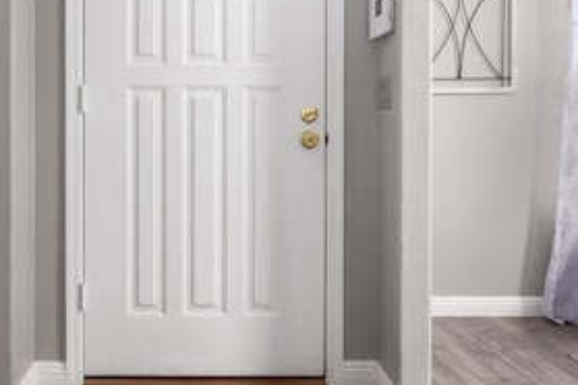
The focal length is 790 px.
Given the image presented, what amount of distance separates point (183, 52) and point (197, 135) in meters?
0.32

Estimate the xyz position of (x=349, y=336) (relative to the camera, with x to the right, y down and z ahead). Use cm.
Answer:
(22, 54, 308)

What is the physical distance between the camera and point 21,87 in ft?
8.78

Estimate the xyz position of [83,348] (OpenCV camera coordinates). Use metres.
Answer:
(-0.78, 0.59, 2.97)

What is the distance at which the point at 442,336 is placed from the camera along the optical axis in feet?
12.9

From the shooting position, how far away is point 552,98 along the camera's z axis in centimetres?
433

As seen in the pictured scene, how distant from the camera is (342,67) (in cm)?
298

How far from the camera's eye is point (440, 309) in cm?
436

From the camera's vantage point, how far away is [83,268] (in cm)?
294

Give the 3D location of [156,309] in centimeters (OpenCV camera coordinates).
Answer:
(-51, 44, 300)

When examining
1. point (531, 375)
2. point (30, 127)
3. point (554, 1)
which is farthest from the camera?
point (554, 1)

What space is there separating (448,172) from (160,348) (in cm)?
198

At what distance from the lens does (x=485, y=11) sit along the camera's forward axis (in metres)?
4.23

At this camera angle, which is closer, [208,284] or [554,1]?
[208,284]

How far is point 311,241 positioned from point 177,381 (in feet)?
2.44

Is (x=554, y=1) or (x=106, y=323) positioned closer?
(x=106, y=323)

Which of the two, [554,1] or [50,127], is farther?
[554,1]

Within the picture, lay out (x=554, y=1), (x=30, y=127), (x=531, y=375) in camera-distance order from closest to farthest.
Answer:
(x=30, y=127) < (x=531, y=375) < (x=554, y=1)

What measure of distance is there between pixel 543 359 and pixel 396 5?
1778 mm

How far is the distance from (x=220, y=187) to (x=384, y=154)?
0.62m

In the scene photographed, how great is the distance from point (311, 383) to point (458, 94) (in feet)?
6.27

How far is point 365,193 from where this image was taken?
3040 millimetres

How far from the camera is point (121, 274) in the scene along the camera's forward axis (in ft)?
9.72
